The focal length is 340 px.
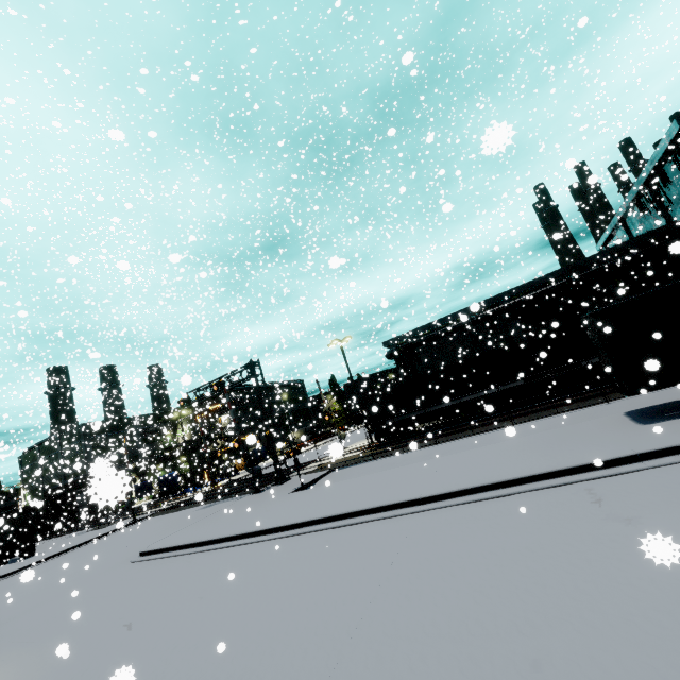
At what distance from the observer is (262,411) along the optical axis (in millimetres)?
24641

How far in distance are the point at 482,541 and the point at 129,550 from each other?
64.6ft

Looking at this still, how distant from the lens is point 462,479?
10.5 m

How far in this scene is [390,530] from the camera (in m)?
8.98

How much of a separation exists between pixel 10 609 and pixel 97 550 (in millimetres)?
8643

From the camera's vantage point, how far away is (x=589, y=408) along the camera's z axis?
15898mm

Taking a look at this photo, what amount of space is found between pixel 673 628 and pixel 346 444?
130 feet

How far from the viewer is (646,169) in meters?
30.4

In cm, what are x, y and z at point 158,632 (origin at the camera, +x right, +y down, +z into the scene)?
(-396, 640, 743)

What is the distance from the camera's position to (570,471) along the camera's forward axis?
28.1ft

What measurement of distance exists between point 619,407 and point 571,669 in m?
14.9

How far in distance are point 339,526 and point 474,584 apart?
590 centimetres

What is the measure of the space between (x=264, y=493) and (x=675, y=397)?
21.2m

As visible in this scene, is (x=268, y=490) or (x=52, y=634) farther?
(x=268, y=490)

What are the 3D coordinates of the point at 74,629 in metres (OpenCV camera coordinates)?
(-7.21, 7.88, 9.25)

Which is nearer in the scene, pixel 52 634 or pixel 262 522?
pixel 52 634

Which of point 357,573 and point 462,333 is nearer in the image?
point 357,573

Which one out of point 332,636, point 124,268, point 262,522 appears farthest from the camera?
point 262,522

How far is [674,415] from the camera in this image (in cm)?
1002

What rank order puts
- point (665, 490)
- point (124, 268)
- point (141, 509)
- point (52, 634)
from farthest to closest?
point (141, 509), point (52, 634), point (665, 490), point (124, 268)

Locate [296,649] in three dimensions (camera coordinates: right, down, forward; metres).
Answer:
(-0.67, 4.81, 5.29)

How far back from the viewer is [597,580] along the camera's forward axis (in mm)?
4676

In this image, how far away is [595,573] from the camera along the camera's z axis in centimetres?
484
